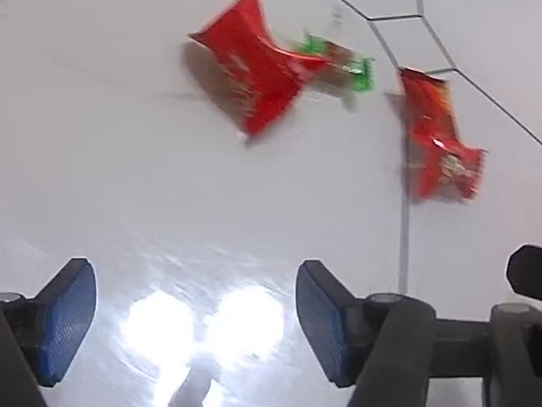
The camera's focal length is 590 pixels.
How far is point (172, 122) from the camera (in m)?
0.278
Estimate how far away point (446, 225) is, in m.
0.278
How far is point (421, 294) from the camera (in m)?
0.255
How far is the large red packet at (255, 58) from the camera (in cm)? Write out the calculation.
True span ≈ 5.5 cm
Endpoints: (217, 15), (293, 102)
Span in the image = √((293 − 217)² + (102 − 15)²) = 116 px
Depth = focal length × true span ÷ span in the image = 590 × 5.5 ÷ 116 = 28.0 cm
